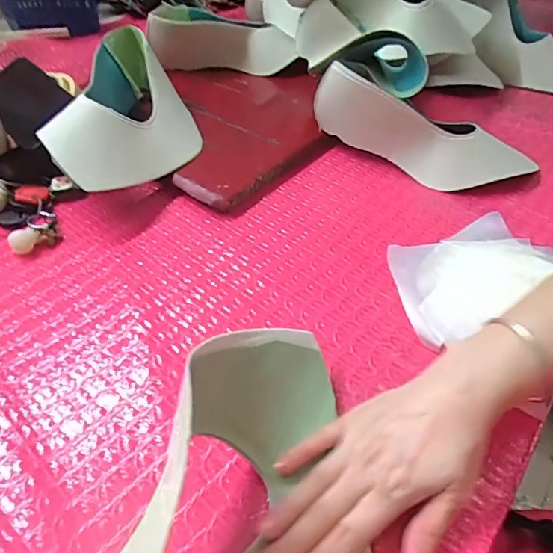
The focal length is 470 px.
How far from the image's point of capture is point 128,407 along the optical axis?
1.046 ft

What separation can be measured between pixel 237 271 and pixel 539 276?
0.247 meters

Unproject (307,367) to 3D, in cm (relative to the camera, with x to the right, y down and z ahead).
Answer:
(2.1, 6.1, 31.8)

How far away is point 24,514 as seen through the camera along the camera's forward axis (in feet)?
0.871

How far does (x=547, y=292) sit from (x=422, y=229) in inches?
6.57

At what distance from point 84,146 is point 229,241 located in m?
0.151

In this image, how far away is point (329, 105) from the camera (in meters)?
0.538

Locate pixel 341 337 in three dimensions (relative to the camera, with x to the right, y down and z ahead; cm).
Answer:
(5.0, 4.7, 36.5)

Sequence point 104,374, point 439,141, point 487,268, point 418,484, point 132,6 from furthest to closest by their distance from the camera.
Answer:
point 132,6 → point 439,141 → point 487,268 → point 104,374 → point 418,484

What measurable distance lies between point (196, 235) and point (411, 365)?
8.91 inches

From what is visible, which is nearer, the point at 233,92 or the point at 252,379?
the point at 252,379

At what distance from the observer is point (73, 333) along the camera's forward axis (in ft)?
1.185

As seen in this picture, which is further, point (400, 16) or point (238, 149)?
point (400, 16)

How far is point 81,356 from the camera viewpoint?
347 mm

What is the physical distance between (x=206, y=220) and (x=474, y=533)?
332 millimetres

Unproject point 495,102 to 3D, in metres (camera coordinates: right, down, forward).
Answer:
(0.312, -0.248, 0.676)

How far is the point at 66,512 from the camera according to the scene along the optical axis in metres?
0.269

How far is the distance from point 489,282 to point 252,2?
65.8 centimetres

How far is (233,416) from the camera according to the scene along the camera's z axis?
28.2 cm

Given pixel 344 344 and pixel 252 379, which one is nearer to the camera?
pixel 252 379

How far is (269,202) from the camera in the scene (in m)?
0.494

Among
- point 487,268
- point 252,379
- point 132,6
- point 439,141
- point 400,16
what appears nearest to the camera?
point 252,379

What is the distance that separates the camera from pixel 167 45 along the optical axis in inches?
25.04
